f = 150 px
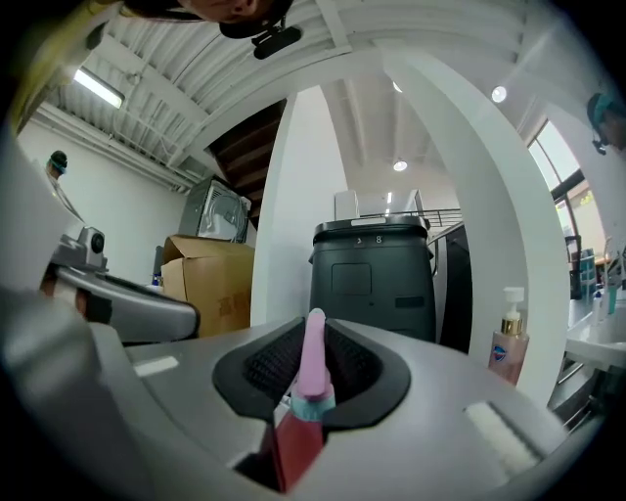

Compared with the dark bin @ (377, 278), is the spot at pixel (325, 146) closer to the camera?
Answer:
no
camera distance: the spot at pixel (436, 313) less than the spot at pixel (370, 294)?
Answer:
no
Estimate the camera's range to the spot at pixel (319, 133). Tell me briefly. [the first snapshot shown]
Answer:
Roughly 143.3 centimetres from the viewpoint.
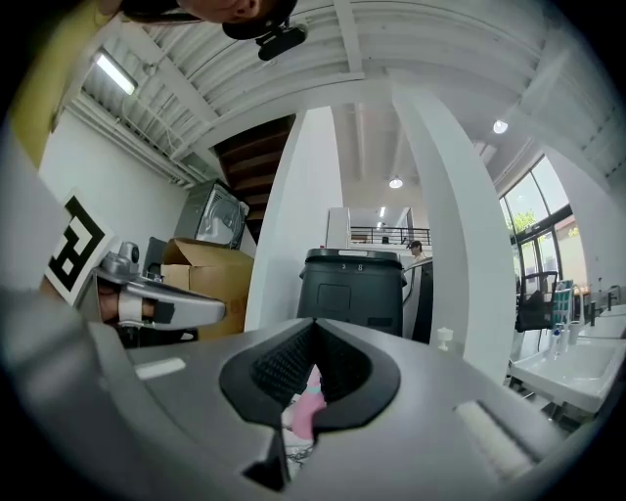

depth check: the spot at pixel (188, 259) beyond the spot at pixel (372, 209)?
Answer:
no
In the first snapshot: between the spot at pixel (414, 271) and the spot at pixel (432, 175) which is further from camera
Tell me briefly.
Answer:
The spot at pixel (432, 175), it's more distant.
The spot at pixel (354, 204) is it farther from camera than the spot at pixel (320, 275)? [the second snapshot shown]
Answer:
yes
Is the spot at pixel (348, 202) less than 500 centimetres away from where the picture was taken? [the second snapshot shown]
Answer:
no
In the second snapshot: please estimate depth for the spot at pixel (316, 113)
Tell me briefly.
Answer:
It's roughly 129.5 centimetres from the lens.
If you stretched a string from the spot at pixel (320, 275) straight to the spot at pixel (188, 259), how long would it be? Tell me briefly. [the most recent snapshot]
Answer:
Around 63.0 centimetres.
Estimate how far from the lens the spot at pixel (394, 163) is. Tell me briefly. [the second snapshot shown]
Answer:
It's 479.1 centimetres away.
